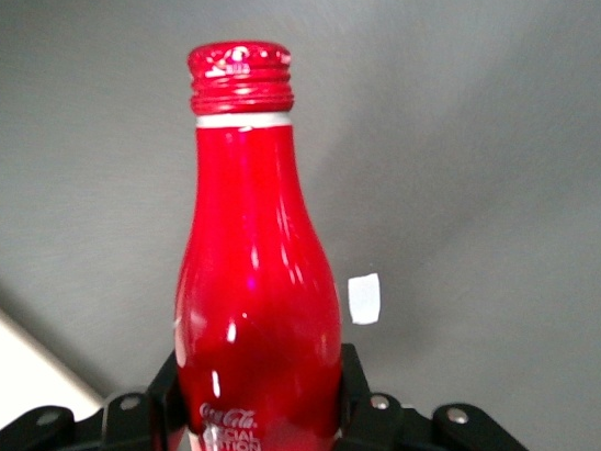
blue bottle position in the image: not visible
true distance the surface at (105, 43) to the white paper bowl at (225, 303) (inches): white paper bowl not found
